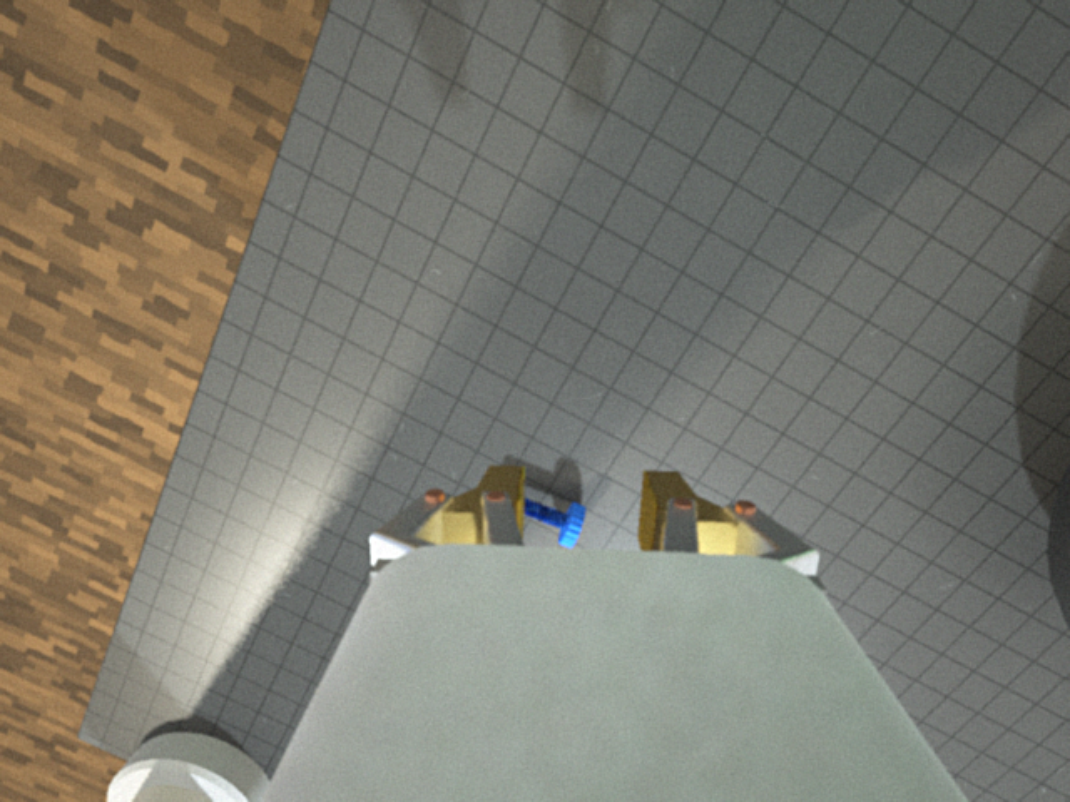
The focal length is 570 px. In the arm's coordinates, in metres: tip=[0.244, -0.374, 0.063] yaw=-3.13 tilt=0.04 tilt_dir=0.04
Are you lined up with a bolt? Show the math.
Bolt: pixel (559, 518)
Where the gripper would land: (582, 407)
Error right in the image ≈ -0.008 m
Error up in the image ≈ -0.048 m
Image right, in the arm's axes = (cos(yaw), sin(yaw)) = (cos(-3.13), sin(-3.13)) = (-1.000, -0.012)
Image up, in the arm's axes = (-sin(yaw), cos(yaw)) = (0.012, -1.000)
Move = error right × image right + error up × image up = -0.008 × (-1.000, -0.012) + (-0.048) × (0.012, -1.000) = (0.007, 0.048) m
New position = tip + move = (0.244, -0.374) + (0.007, 0.048) = (0.251, -0.326) m
Length of the move = √(0.007² + 0.048²) = 0.049 m
Lined up (within 0.02 m)? 0.049 ≥ 0.02, so no
